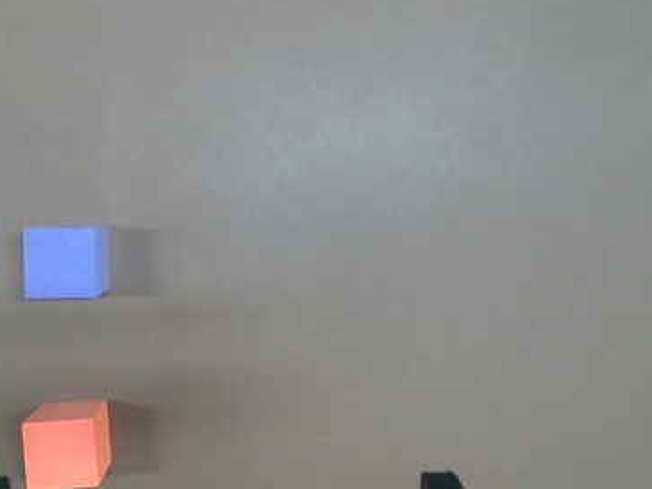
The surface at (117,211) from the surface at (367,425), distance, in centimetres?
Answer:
Close to 31.2 cm.
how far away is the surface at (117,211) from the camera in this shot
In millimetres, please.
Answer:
Its depth is about 628 mm.
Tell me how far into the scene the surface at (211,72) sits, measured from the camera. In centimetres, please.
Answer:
62.9 cm, roughly.
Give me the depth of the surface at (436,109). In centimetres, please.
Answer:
The depth is 65.6 cm.
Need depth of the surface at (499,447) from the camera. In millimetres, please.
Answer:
Roughly 684 mm from the viewpoint.
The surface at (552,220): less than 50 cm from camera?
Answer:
no
